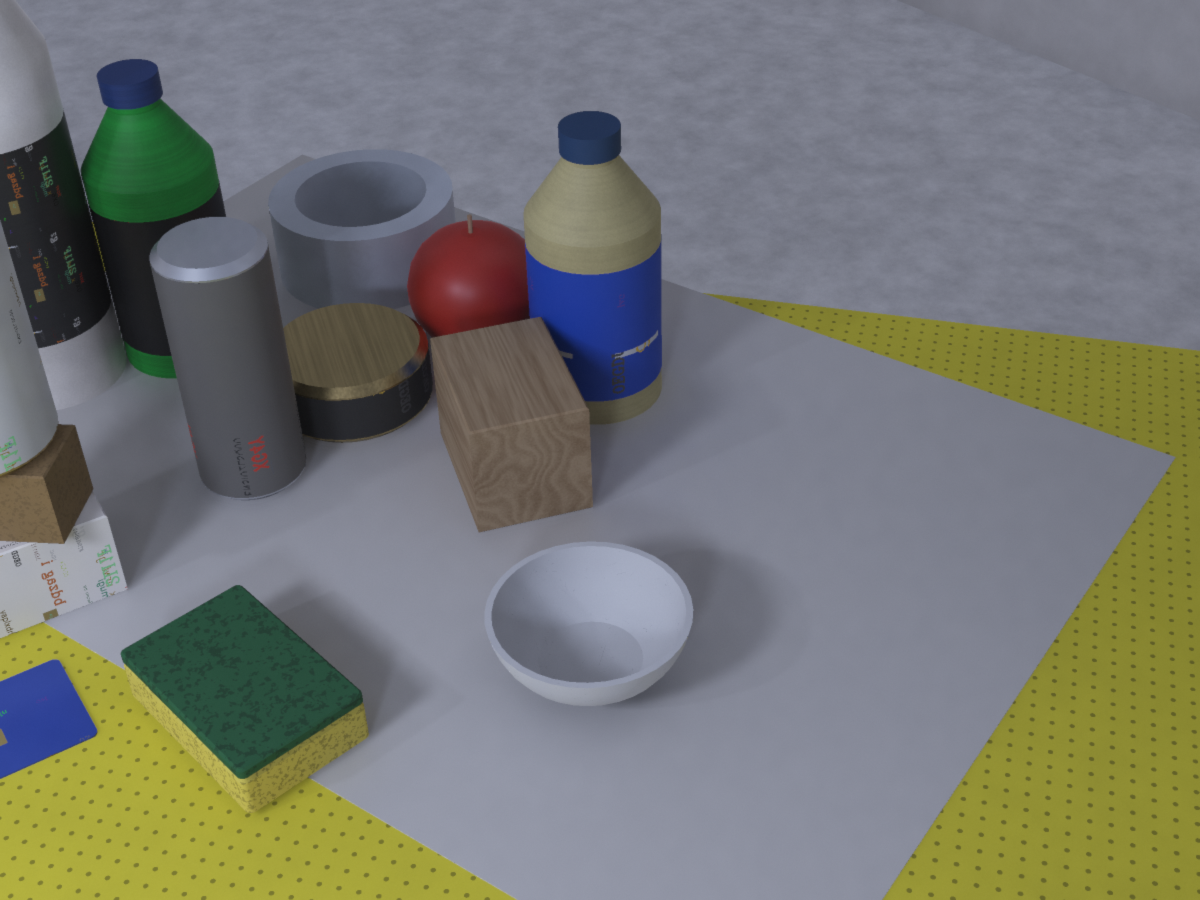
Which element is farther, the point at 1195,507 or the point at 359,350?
the point at 359,350

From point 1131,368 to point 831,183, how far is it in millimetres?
2061

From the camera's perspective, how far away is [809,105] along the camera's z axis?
311.7 cm

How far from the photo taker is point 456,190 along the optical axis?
289.7cm

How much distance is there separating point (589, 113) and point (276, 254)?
0.917ft

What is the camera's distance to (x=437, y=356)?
78.8cm

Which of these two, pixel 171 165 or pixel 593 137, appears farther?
pixel 171 165

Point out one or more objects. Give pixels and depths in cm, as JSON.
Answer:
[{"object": "can", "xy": [357, 371], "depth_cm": 82.4}, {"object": "bowl", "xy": [589, 622], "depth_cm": 72.2}]

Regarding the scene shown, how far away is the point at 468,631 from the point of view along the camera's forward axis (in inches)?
28.55

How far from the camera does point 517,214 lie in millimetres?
2825

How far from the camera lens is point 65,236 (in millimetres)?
817

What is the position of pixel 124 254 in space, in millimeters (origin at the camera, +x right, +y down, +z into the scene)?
(-245, -101, 837)

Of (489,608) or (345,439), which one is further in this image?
(345,439)

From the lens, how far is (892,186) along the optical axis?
112.80 inches

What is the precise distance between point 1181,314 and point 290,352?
78.90 inches

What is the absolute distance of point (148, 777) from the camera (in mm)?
665

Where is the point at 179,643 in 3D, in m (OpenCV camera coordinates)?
(-0.177, 0.082, 0.685)

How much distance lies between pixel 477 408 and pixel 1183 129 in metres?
2.581
